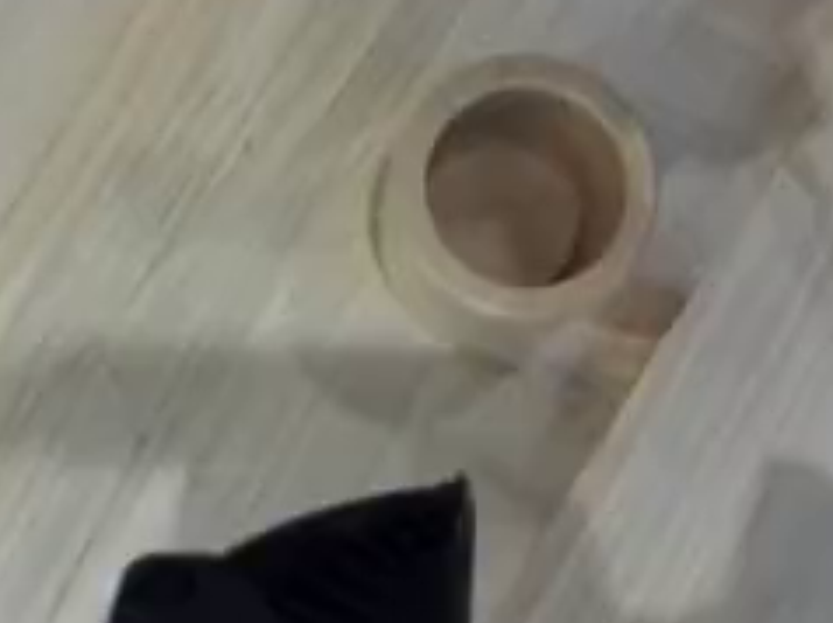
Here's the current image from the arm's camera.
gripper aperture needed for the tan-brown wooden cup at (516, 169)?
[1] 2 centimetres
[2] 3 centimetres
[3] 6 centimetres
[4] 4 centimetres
3
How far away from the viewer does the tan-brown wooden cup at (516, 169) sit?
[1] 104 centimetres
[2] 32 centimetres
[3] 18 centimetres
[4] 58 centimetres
2
